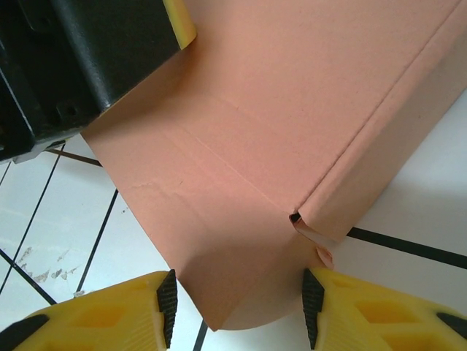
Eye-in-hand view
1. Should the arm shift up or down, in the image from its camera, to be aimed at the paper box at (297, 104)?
up
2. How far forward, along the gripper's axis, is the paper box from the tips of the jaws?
0.023 m
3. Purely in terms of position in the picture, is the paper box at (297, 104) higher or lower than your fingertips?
higher
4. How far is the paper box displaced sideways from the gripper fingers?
0.018 m right
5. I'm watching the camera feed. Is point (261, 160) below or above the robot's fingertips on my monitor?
above
